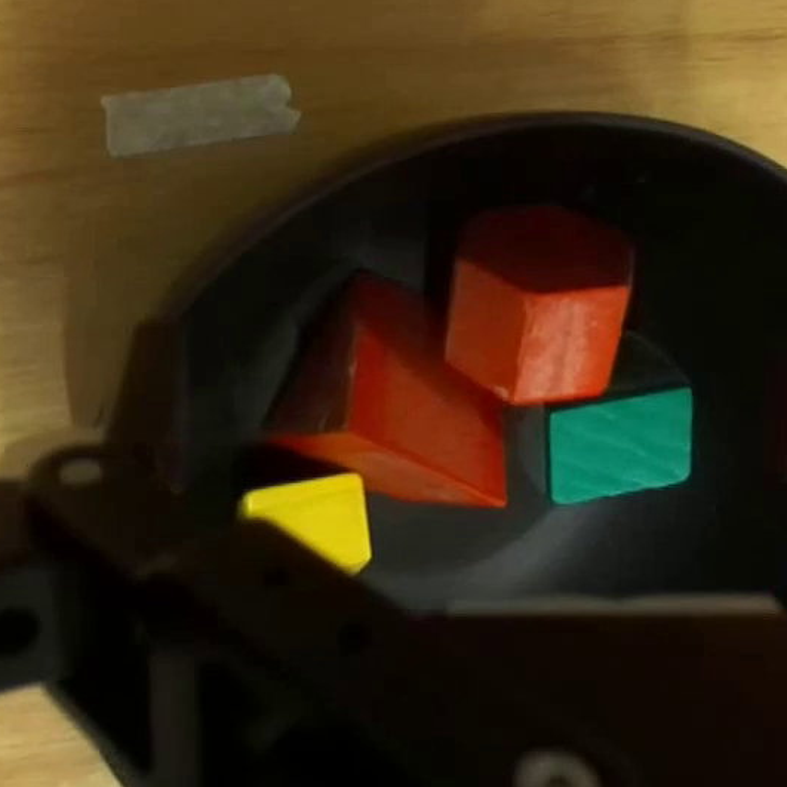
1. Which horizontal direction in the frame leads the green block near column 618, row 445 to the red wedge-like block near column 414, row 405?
Left
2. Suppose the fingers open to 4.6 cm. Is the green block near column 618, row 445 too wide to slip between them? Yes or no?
No
